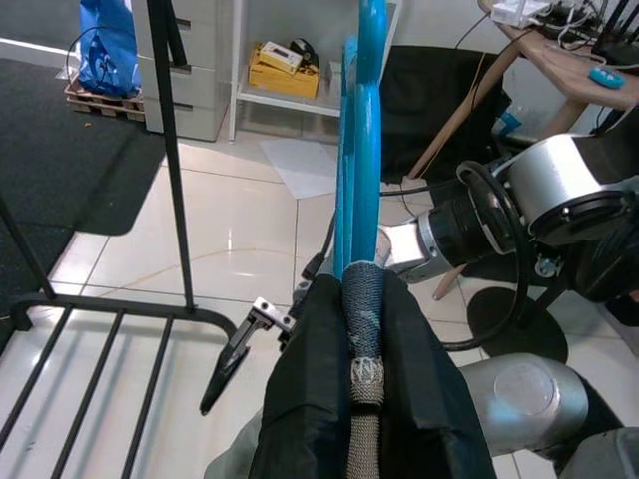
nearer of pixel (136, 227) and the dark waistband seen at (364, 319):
dark waistband seen at (364, 319)
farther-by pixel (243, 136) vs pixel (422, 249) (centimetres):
127.3
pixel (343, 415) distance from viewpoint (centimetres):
6.4
